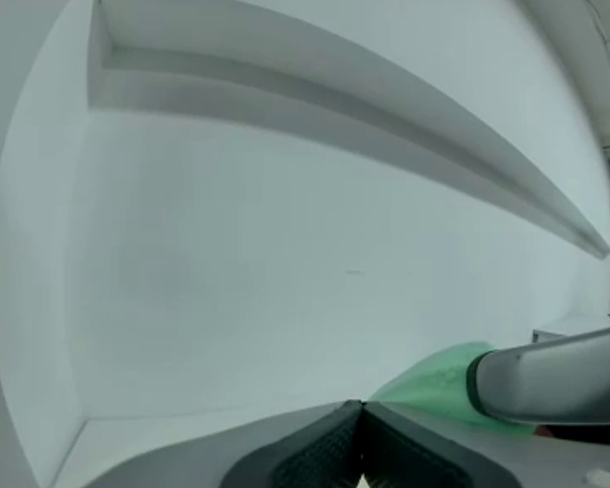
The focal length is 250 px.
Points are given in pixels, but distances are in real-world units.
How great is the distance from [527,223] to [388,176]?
916mm

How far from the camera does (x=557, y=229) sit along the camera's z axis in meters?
1.148

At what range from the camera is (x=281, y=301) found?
0.507m

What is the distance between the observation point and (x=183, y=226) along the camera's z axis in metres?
0.455

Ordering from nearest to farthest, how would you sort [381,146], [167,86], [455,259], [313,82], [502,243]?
[167,86] → [313,82] → [381,146] → [455,259] → [502,243]

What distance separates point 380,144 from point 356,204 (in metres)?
0.187

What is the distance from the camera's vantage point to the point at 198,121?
0.476 m

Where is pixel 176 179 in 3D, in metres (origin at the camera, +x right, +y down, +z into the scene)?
(-0.237, -0.120, 0.456)

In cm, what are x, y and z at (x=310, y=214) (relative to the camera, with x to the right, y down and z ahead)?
(1.0, -6.3, 54.5)

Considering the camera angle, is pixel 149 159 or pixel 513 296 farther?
pixel 513 296

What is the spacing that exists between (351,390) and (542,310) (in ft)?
4.262

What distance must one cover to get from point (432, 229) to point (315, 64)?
524 millimetres

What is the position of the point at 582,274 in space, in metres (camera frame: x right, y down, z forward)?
(2.470, 0.193, 1.431)

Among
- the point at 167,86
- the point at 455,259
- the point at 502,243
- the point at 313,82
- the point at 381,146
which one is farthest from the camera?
the point at 502,243

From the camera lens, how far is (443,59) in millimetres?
518

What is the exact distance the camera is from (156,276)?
0.430 meters

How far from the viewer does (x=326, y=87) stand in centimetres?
57.6

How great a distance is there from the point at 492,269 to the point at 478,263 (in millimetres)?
106

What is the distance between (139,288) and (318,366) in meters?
0.391

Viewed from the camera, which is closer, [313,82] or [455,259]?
[313,82]

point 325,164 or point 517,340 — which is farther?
point 517,340

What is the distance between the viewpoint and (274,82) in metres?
0.535

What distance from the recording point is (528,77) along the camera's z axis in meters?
0.796
